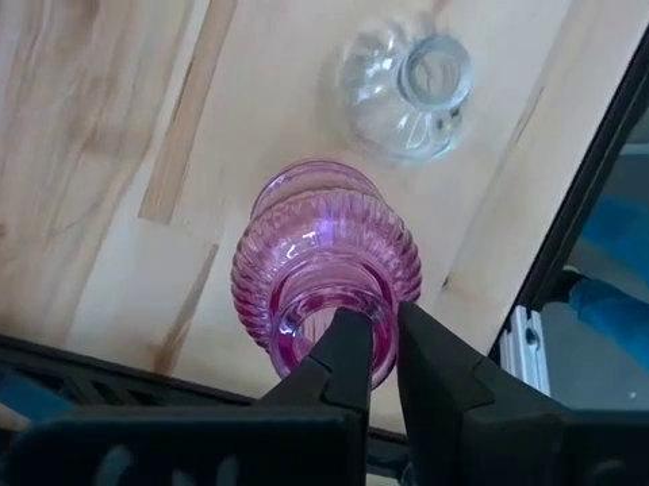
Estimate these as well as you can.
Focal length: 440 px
Measured from the camera, the spot at pixel 588,398 is 129.1cm away.
Seen from the camera, of the spot at pixel 64,54 and the spot at pixel 492,304 the further one is the spot at pixel 492,304.
The spot at pixel 637,388 appears at a camera distance of 130.5cm.
The camera sees the spot at pixel 403,272 at a depth of 12.9cm.
